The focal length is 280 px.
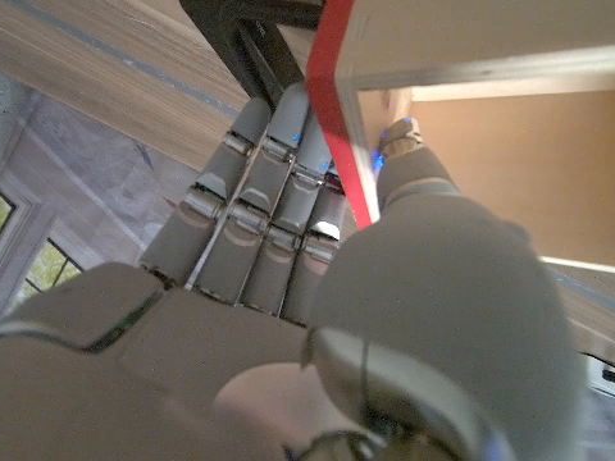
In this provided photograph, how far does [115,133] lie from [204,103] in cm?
32.0

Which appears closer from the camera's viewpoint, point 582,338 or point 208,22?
point 208,22

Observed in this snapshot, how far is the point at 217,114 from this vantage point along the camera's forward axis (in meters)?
0.352

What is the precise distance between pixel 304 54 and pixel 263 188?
16.4 centimetres

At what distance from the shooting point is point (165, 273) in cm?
8.5

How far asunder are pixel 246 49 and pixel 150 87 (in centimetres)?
22.2

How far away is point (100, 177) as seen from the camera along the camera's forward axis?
19.99 inches

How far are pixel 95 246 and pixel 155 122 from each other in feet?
0.809

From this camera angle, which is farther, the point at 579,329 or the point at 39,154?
the point at 579,329

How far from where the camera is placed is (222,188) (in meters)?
0.108

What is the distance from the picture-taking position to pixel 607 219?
151 millimetres

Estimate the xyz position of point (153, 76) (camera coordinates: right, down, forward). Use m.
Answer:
(-0.188, -0.172, 0.327)

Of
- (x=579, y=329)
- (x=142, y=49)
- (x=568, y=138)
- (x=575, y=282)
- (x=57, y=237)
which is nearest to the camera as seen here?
(x=568, y=138)

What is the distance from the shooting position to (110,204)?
502mm

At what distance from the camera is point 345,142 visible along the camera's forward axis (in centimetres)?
9.7

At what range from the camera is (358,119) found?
3.42 inches

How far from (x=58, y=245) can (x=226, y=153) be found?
22.03 inches

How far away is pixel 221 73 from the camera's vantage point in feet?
0.933

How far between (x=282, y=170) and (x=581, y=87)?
165 millimetres

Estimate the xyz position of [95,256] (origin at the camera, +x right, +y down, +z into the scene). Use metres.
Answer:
(-0.395, 0.045, 0.480)

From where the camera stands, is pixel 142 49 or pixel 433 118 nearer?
pixel 433 118

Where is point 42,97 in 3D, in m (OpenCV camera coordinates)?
(-0.526, -0.244, 0.508)

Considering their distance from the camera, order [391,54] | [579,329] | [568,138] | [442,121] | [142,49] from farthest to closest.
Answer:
[579,329] > [142,49] > [442,121] > [568,138] > [391,54]
